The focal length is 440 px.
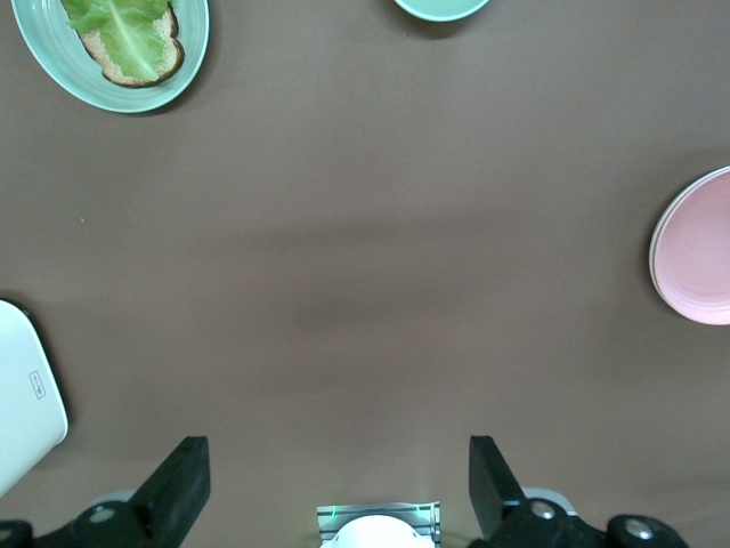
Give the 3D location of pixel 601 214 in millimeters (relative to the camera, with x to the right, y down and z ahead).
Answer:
(289, -80, 544)

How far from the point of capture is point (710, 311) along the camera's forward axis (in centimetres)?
57.1

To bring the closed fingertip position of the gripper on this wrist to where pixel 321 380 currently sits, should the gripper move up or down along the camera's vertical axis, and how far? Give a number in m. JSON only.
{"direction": "down", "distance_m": 0.081}

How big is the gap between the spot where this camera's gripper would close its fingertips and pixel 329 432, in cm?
51.5

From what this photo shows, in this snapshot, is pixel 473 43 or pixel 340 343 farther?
pixel 340 343

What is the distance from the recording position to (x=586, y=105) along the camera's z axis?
1.652 ft

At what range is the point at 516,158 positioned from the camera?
0.52 metres

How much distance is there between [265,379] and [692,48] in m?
0.65

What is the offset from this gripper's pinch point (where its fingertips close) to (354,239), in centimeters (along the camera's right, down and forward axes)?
(-0.8, -11.2, 39.0)

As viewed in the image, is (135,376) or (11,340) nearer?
(11,340)

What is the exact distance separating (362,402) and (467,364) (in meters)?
0.16

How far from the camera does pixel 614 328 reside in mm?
595

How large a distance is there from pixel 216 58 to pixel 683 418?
79.1cm

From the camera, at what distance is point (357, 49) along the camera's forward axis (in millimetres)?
485

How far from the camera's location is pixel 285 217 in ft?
1.79

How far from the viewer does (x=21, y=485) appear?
0.69 meters

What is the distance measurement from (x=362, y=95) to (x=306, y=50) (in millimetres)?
77

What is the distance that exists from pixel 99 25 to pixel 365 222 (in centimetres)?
34.6

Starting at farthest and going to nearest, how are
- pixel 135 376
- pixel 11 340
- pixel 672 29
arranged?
1. pixel 135 376
2. pixel 11 340
3. pixel 672 29

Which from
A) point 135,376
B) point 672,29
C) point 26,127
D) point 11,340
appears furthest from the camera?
point 135,376

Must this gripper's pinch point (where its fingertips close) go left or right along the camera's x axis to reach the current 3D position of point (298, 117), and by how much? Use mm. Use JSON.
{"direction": "left", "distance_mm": 71}

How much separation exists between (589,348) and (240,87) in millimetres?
557

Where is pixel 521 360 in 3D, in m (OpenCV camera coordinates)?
(0.212, 0.113, 0.611)

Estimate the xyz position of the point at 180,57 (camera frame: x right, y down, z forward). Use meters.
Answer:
(-0.204, -0.240, 0.476)

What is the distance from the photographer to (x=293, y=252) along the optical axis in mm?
560

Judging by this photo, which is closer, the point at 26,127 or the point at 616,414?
the point at 26,127

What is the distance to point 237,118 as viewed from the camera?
1.665 feet
